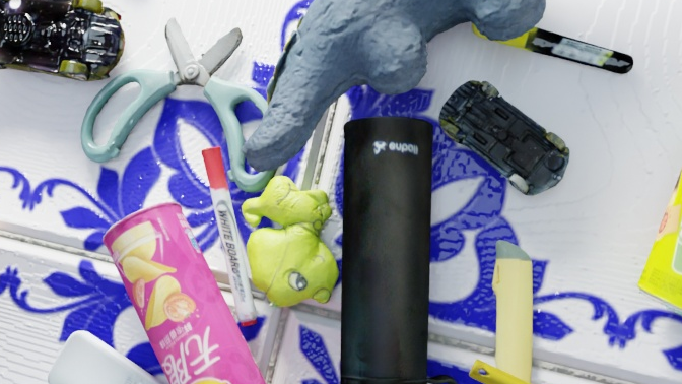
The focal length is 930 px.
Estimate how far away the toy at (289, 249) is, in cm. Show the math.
Opposite edges: (287, 176), (287, 307)
True size ≈ 10.4 cm
Size in the image = 307 − 176 = 131 px
Depth = focal length × true size ÷ size in the image = 930 × 10.4 ÷ 131 = 73.8 cm
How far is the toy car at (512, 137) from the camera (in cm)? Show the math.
Opposite edges: (450, 95), (560, 180)
True size ≈ 10.5 cm
Size in the image = √((560 − 450)² + (180 − 95)²) = 139 px
Depth = focal length × true size ÷ size in the image = 930 × 10.5 ÷ 139 = 70.3 cm
